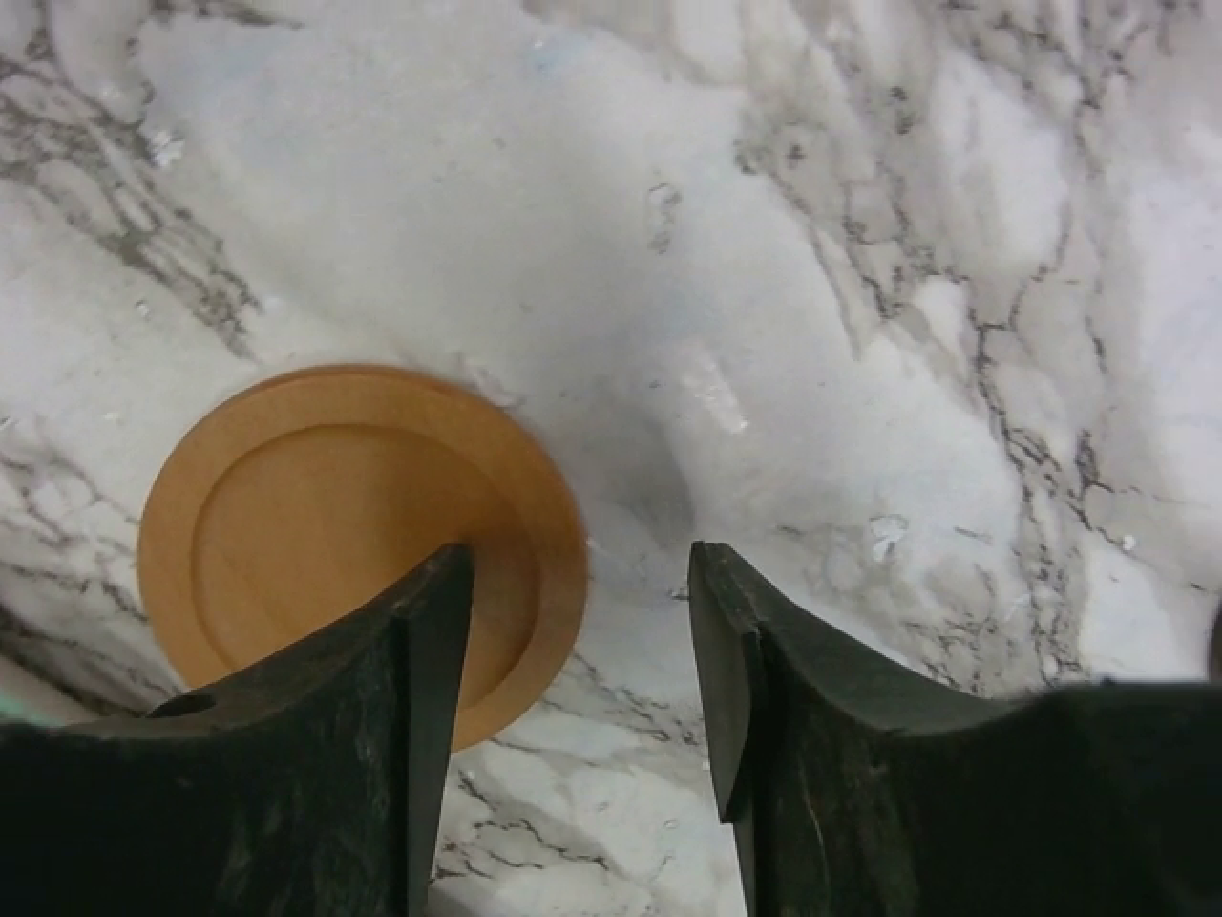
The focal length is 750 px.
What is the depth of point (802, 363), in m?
0.153
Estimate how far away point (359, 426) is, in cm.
14.4
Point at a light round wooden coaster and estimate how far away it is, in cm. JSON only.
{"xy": [329, 476], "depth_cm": 14.7}
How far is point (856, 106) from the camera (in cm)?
13.7
